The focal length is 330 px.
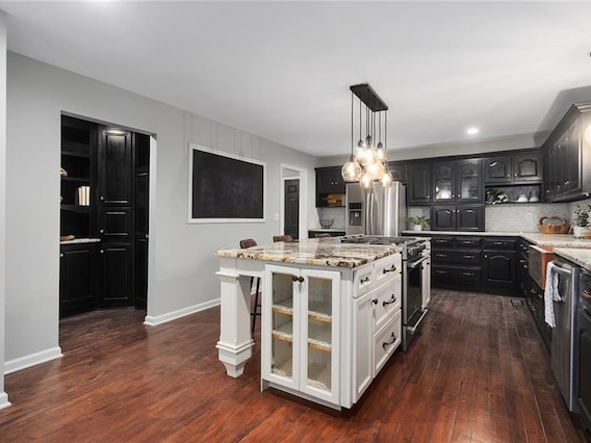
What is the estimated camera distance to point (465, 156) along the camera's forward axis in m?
5.43

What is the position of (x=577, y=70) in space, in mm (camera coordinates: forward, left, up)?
(2805, -2425, 1300)

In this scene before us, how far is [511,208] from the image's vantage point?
5387 mm

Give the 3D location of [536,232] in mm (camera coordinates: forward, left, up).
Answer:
(5145, -3795, -171)

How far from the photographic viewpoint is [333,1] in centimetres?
193

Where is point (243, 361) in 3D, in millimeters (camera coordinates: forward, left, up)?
(2380, 377, -1022)

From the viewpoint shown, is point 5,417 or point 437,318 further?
point 437,318

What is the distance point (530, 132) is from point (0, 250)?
6.25 metres

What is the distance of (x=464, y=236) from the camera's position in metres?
5.24

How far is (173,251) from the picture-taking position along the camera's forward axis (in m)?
3.75

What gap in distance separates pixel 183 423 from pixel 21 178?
2.23 meters

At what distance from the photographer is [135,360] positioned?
2.65m

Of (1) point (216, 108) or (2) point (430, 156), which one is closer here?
(1) point (216, 108)

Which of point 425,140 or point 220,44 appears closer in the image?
point 220,44

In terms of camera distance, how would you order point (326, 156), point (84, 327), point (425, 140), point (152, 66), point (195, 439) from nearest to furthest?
point (195, 439) → point (152, 66) → point (84, 327) → point (425, 140) → point (326, 156)

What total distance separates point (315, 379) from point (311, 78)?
2487 millimetres

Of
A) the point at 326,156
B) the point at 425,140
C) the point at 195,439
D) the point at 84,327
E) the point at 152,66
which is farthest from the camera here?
the point at 326,156

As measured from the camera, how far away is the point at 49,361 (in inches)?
103

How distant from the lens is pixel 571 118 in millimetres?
3306

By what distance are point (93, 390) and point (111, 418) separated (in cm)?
42

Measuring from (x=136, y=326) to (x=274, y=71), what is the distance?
296 cm

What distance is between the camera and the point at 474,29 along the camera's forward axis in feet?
7.23

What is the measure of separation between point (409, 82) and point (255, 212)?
9.40 feet
